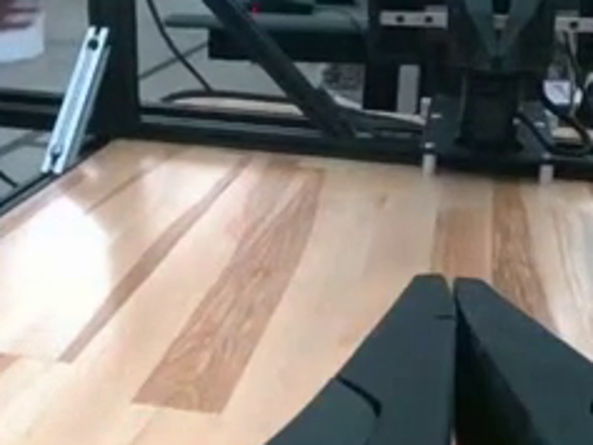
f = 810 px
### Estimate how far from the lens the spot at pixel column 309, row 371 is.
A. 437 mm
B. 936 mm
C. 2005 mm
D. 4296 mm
A

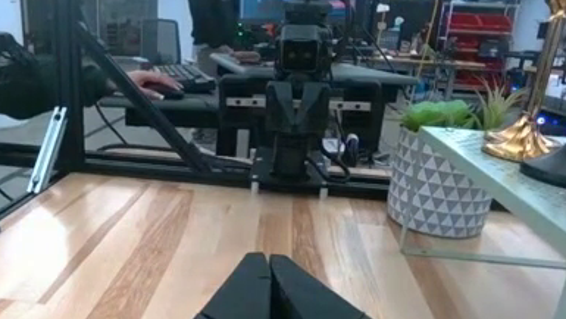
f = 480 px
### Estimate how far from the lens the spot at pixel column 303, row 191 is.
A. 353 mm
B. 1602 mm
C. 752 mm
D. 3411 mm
C

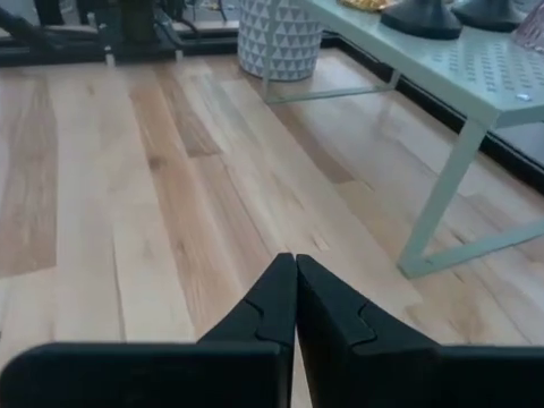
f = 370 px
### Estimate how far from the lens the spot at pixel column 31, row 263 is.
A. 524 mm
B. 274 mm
B

